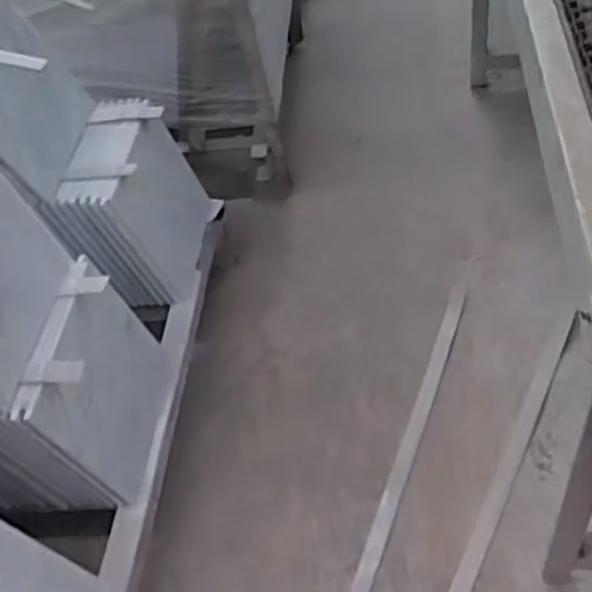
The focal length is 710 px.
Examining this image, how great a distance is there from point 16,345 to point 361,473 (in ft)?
2.205

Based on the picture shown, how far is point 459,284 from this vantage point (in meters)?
1.656

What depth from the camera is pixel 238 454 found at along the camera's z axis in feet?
4.673

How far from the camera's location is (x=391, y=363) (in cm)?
156.4

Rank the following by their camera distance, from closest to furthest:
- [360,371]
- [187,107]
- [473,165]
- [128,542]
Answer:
[128,542], [360,371], [187,107], [473,165]

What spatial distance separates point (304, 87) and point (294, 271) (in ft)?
2.997

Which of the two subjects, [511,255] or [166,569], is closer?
[166,569]

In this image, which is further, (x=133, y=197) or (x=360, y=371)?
(x=360, y=371)

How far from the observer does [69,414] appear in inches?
45.45

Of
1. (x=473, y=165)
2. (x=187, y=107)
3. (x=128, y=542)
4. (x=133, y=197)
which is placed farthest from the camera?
(x=473, y=165)

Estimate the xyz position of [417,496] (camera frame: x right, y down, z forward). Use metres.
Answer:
(0.232, 0.380, 1.327)

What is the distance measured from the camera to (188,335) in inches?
59.78

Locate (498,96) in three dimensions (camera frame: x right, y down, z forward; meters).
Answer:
(0.594, -0.585, 2.022)

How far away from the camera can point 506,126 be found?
6.642ft

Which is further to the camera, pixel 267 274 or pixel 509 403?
pixel 267 274

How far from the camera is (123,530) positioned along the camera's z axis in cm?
123.8

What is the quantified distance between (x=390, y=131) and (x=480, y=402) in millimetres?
1008

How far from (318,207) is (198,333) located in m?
0.536

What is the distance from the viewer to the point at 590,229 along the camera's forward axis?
0.760 m

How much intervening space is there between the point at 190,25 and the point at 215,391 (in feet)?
2.530

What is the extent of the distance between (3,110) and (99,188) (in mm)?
195

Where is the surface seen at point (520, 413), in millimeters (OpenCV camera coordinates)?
(464, 243, 1419)

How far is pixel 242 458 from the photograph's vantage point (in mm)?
1420
